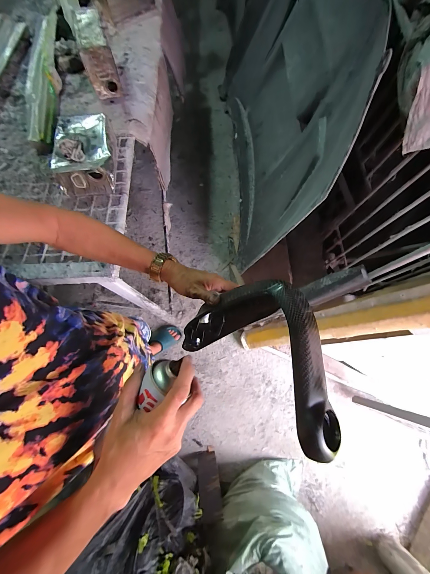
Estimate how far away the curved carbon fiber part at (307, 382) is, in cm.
33.6
